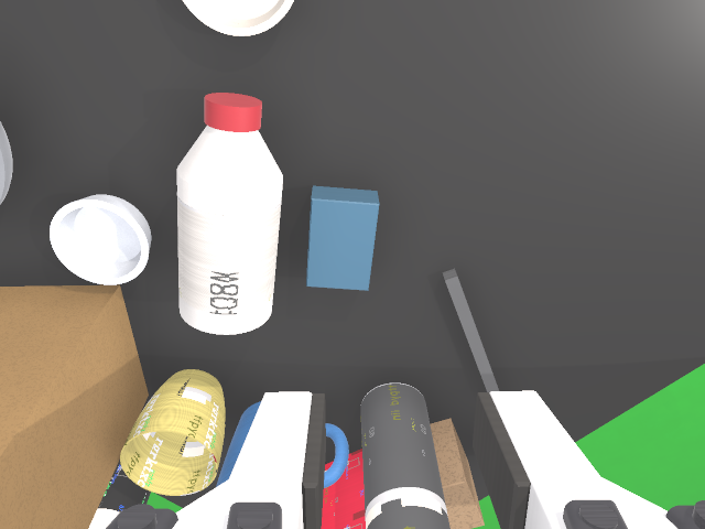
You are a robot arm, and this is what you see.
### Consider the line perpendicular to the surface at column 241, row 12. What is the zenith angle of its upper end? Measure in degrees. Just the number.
1

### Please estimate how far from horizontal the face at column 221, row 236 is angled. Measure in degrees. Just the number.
2

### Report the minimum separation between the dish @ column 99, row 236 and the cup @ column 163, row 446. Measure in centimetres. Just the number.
8.5

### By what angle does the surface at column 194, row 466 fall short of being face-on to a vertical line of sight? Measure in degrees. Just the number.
86

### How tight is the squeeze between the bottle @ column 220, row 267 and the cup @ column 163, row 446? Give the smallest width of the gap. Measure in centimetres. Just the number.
7.3

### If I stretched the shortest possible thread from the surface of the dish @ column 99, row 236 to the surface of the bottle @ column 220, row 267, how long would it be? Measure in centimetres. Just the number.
2.4

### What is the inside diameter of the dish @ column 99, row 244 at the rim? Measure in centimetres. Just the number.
5.1

